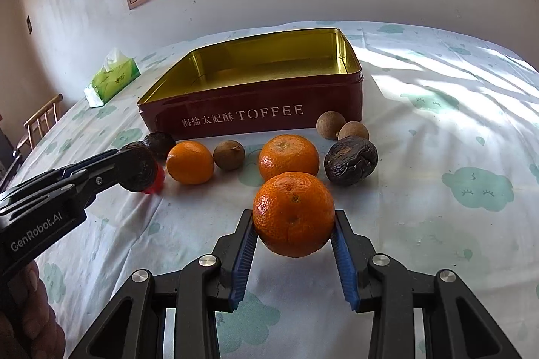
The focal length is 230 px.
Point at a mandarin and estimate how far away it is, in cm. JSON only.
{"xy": [293, 206], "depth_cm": 9.9}
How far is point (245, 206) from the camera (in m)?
0.159
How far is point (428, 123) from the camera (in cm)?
19.5
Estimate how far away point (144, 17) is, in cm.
71.1
